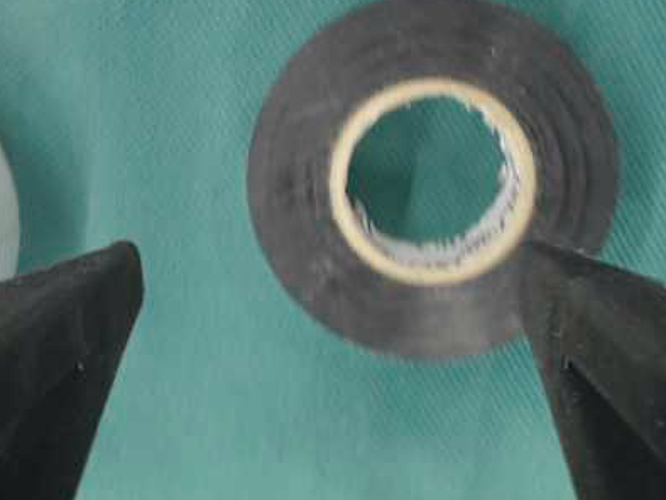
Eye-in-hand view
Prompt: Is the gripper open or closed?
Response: The gripper is open.

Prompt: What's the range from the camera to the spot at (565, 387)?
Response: 13.4 centimeters.

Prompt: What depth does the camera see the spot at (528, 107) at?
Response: About 18.6 centimeters from the camera.

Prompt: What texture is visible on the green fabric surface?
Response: Fine diagonal ribbing

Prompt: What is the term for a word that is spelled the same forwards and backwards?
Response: A palindrome

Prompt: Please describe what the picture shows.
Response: The picture shows a roll of dark tape lying on green fabric, with two black gripper fingers at the lower edges and part of a pale rounded object at the left edge.

